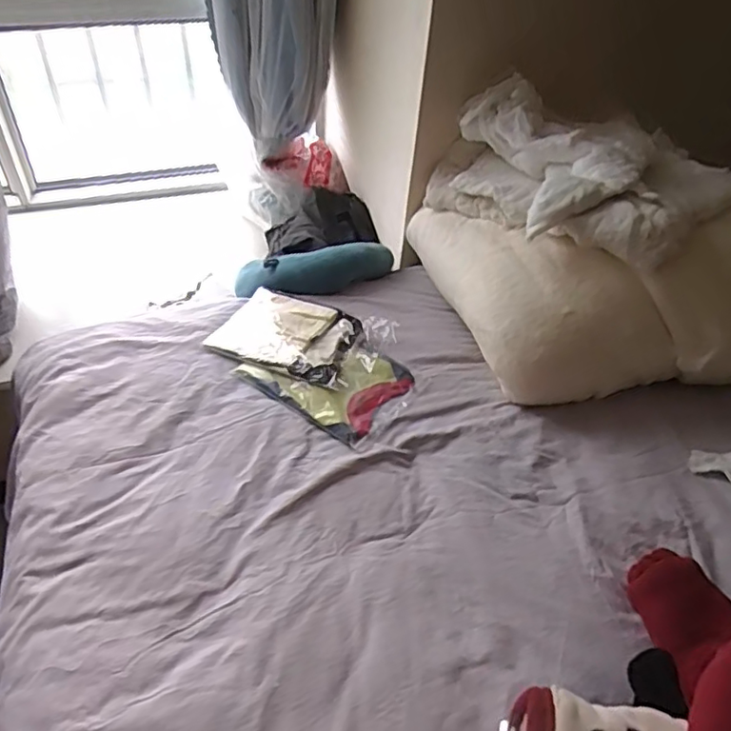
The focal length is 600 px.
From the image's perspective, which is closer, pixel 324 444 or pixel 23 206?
pixel 324 444

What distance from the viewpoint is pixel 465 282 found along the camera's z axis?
1115 mm

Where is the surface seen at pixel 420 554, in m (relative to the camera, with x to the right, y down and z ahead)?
(0.079, 0.272, 0.860)

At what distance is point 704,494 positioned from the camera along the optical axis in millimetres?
948

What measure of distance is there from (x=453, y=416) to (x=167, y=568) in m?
0.521

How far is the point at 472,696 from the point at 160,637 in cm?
39.6

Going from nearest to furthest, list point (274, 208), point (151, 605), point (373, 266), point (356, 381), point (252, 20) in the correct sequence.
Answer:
point (151, 605) < point (356, 381) < point (373, 266) < point (252, 20) < point (274, 208)

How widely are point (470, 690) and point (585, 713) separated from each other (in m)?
0.169

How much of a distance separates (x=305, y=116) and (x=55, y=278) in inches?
40.79

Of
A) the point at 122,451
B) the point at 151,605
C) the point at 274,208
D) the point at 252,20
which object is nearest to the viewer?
the point at 151,605

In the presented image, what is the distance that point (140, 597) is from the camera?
2.613 ft

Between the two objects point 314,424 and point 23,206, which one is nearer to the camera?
point 314,424

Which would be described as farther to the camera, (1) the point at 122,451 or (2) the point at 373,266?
(2) the point at 373,266

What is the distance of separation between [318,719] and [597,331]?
72.5 centimetres

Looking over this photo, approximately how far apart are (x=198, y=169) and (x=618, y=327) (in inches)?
58.66

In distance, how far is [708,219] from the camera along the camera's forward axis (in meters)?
1.004

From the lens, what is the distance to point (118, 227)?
6.447 ft

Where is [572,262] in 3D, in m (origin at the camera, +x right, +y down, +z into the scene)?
(0.353, -0.176, 1.019)

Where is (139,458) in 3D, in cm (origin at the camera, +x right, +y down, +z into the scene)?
(-36.5, 15.0, 96.4)

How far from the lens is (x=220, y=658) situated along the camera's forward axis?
2.416 feet

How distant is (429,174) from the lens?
4.425 ft

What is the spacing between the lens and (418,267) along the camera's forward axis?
1.408 m

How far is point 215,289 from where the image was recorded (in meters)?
1.485
